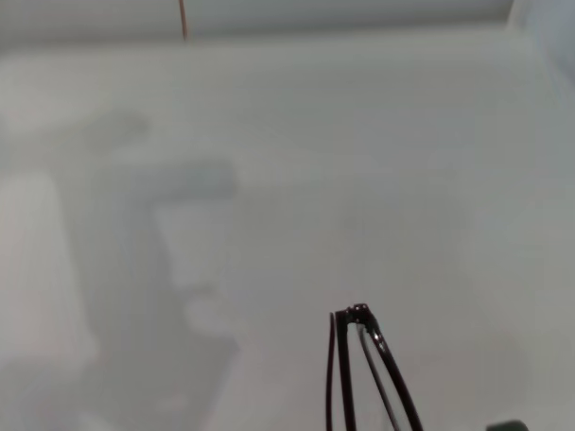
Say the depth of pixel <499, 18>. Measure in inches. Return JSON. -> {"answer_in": 29.0}
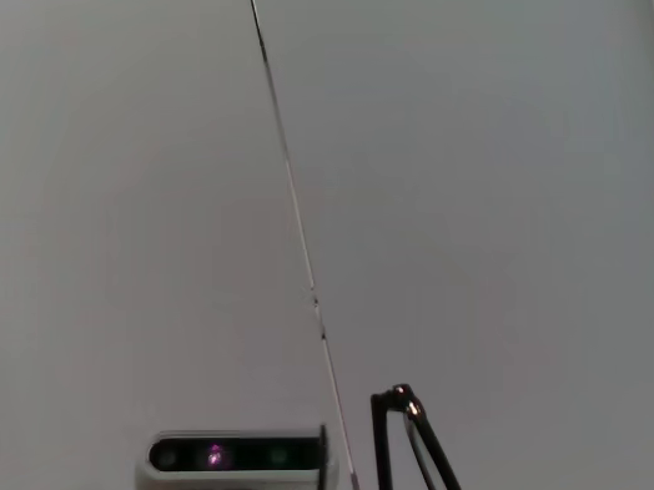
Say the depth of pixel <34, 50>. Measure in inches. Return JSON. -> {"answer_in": 31.0}
